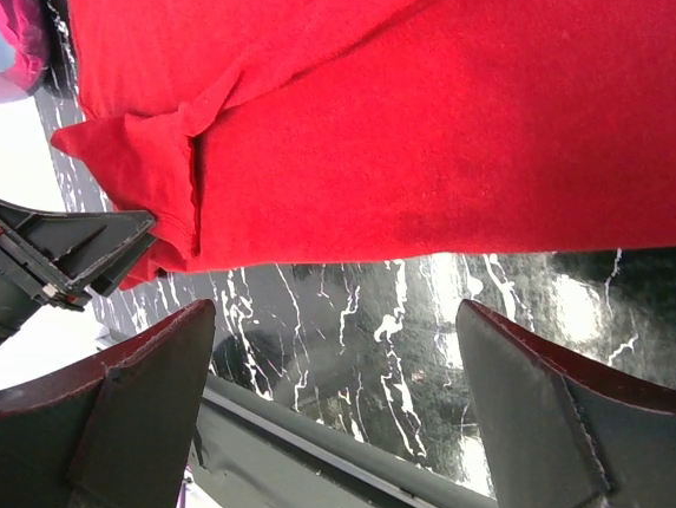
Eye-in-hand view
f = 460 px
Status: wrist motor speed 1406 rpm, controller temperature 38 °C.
Q: Compare the depth of pixel (271, 85) and the red cloth at (430, 117); which is closer to the camera? Use a full sentence.
A: Between pixel (271, 85) and the red cloth at (430, 117), the one closer to the camera is the red cloth at (430, 117).
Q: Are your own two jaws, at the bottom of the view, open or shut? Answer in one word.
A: Open
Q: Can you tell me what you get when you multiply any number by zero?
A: Always zero.
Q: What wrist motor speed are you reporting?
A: My wrist motor speed is 1406 rpm.
Q: Quick one: depth of pixel (570, 162)? Tell me briefly.
A: The distance between the lens and pixel (570, 162) is 14.3 centimeters.
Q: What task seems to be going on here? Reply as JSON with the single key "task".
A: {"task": "folding or arranging a red cloth"}
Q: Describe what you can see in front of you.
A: A large red cloth lies across a shiny black surface with white marble-like veins, with part of it folded over at the left. A dark gripper reaches in from the left at the cloth's edge, and my own two dark jaws are at the bottom. A bit of a pink and blue object shows in the top left corner.
Q: Can you estimate how far the red cloth at (430, 117) is from pixel (12, 98)? Use a full sentence.
A: The estimated distance from the red cloth at (430, 117) to pixel (12, 98) is 64.0 centimeters.
